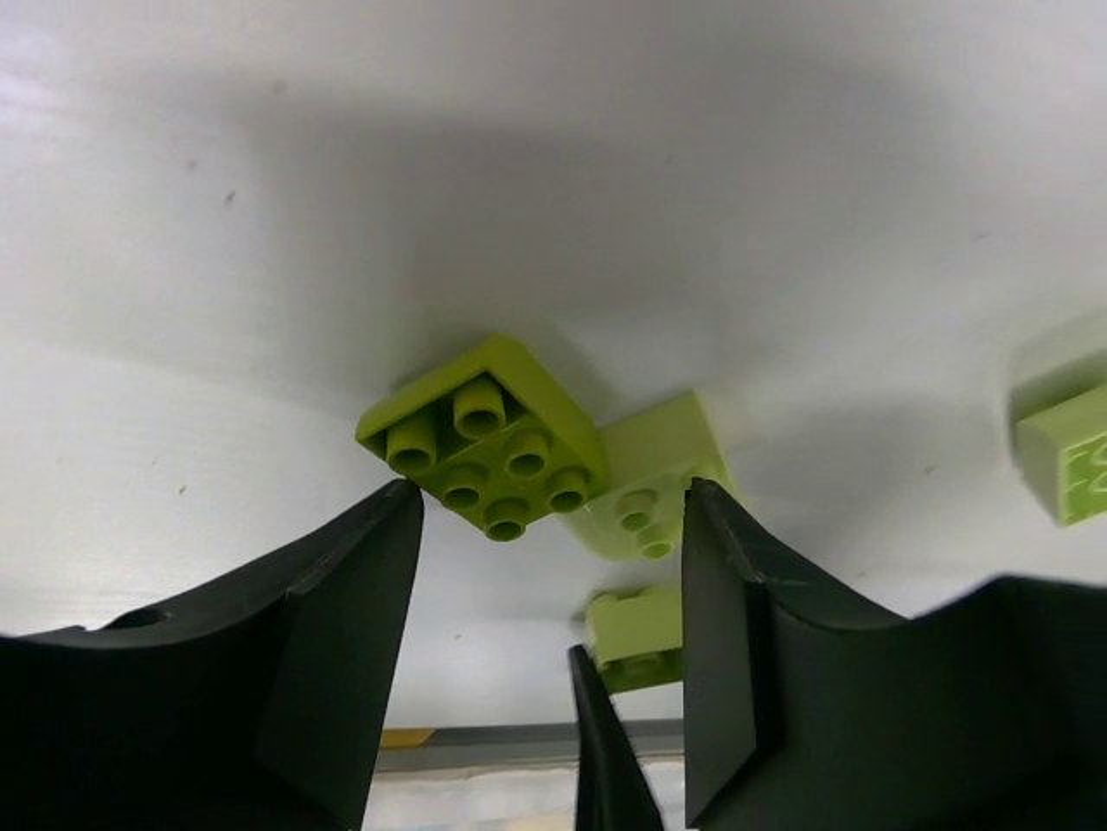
estimated 3D distance, the studs-up yellow-green plastic brick @ column 1062, row 440 to the yellow-green lego @ column 481, row 431 - 14.5 centimetres
the yellow-green lego @ column 481, row 431 real width - 3.6 centimetres
the studs-up yellow-green plastic brick @ column 1062, row 440 depth (from camera) - 16.6 centimetres
